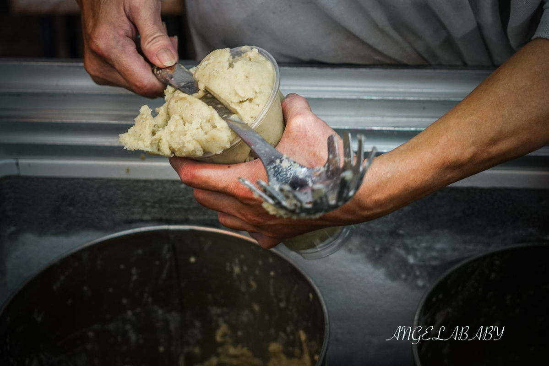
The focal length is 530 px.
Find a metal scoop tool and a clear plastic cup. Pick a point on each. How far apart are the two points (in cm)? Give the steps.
Metal scoop tool: at (281, 167), depth ≈ 37.6 cm
Clear plastic cup: at (273, 137), depth ≈ 42.9 cm
Gap across the image ≈ 2.7 cm
Depth gap = 42.9 - 37.6 = 5.3 cm
Total distance = √(gap across the image² + depth gap²) = √(2.7² + 5.3²) = 5.9 cm
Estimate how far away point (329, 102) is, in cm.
55.5
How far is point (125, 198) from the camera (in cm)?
61.6
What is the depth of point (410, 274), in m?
0.562
